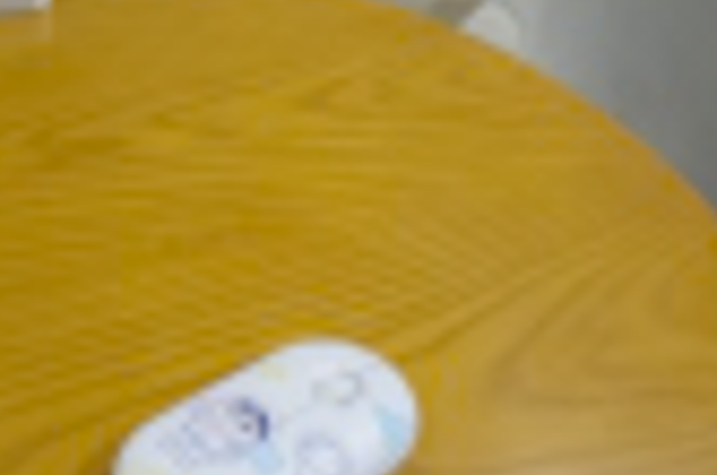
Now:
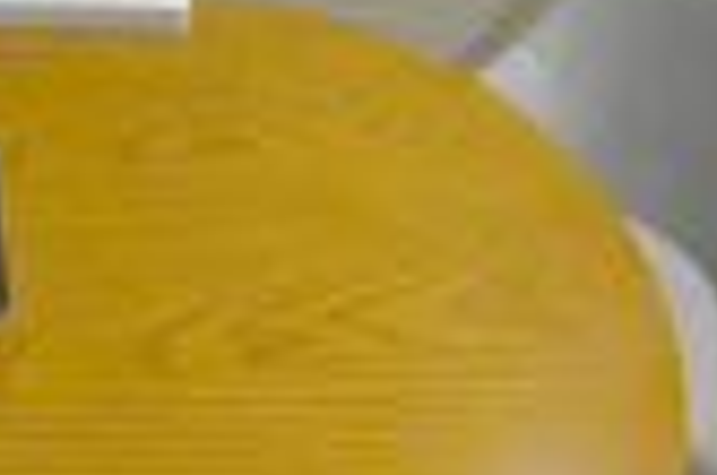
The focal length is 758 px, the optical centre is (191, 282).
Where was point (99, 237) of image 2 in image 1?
out of view
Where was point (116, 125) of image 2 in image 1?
out of view
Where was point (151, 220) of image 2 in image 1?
out of view
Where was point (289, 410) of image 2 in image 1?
out of view
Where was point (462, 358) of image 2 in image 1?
out of view
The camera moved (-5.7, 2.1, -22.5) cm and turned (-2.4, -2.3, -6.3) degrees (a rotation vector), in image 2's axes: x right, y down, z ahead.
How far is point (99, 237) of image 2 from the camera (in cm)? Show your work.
Same point in image 1: out of view, so can't triangulate
Depth: about 52.6 cm
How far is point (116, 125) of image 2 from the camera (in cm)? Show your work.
Same point in image 1: out of view, so can't triangulate
Depth: about 62.2 cm
